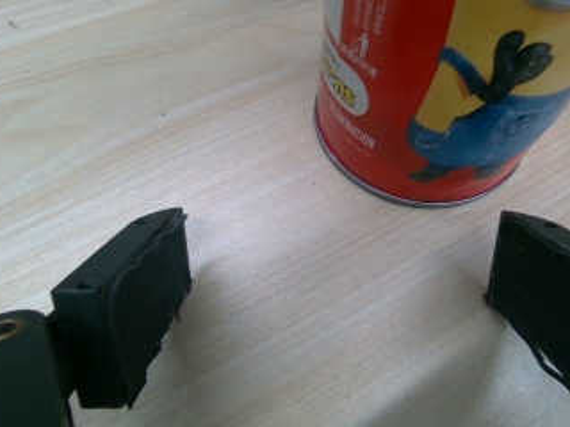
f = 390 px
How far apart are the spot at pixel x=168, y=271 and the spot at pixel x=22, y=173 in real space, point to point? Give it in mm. About 76 mm.
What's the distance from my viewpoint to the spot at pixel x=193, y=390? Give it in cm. About 9.2 cm.
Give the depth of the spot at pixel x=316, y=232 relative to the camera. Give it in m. About 0.110 m.
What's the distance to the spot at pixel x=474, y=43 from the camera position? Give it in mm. About 63 mm.
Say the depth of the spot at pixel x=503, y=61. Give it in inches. About 2.5 in.
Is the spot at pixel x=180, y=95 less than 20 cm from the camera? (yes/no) Yes.
